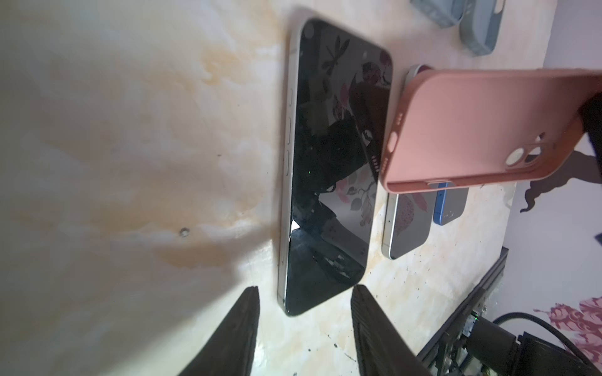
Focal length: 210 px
Q: Find which of the surface at column 338, row 31 and the surface at column 534, row 304 lies farther from the camera.
A: surface at column 534, row 304
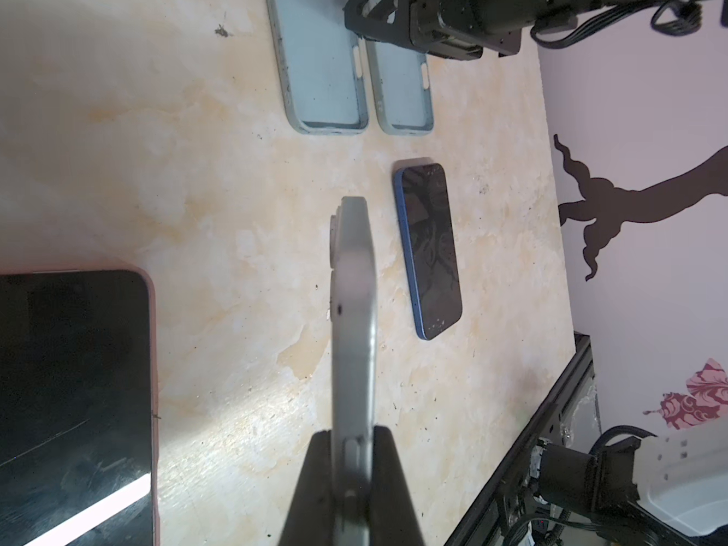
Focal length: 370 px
Q: Find which of the surface at column 645, row 248 and the surface at column 197, row 464 lies farther from the camera.
A: surface at column 645, row 248
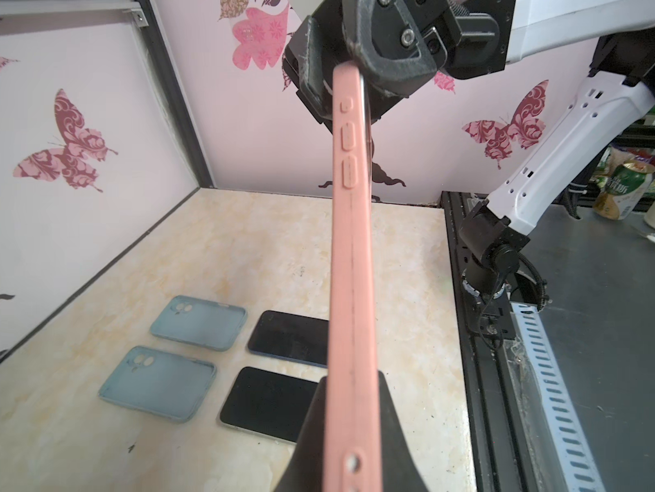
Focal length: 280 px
Q: Find which of the surface at column 278, row 37 and the surface at column 624, row 370 lies farther from the camera.
A: surface at column 278, row 37
